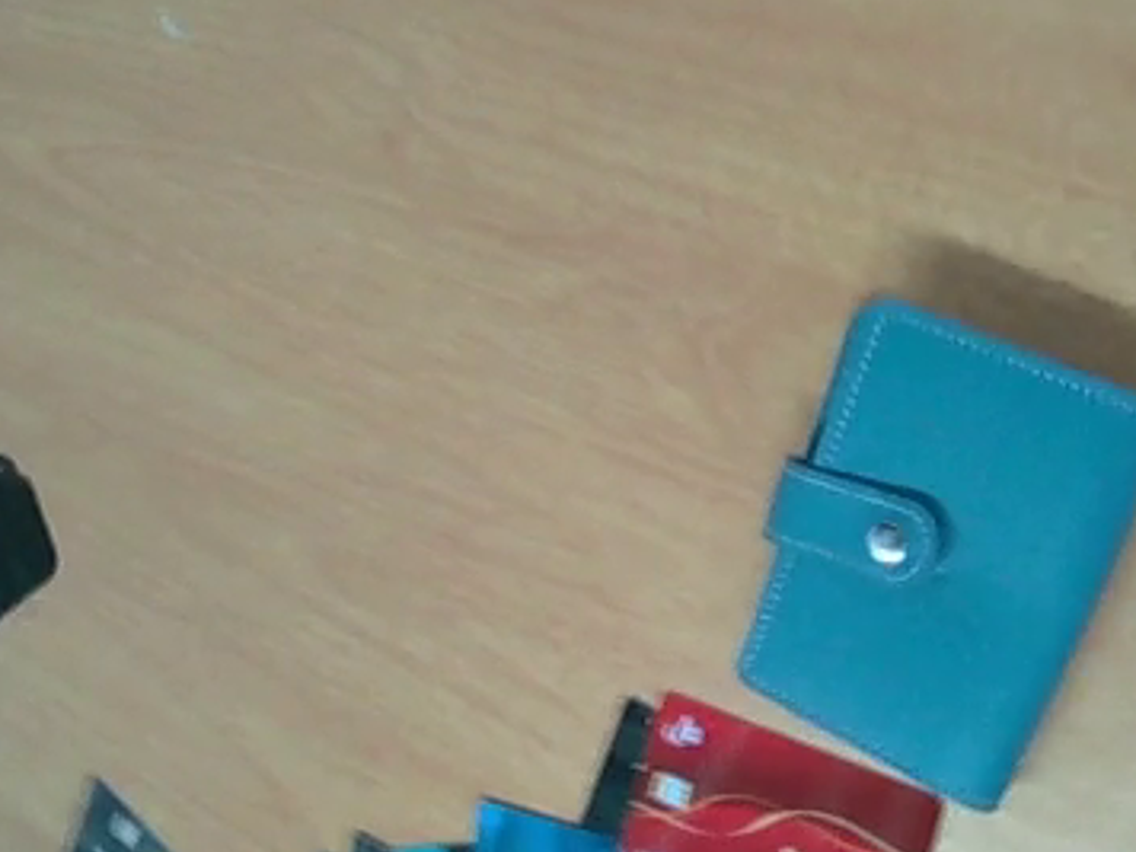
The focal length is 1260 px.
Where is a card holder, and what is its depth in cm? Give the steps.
Position in the image: (955, 512)
Endpoints: (849, 738), (1024, 351)
Size in the image = sqrt((1024 - 849)^2 + (738 - 351)^2) = 425 px
Real size ≈ 10.3 cm
Distance from the camera = focal length * real size / size in the image = 1260 * 10.3 / 425 = 30.5 cm
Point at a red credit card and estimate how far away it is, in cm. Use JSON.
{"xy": [764, 821], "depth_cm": 35.4}
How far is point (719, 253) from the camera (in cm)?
34.1
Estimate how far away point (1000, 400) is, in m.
0.288
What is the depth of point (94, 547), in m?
0.503
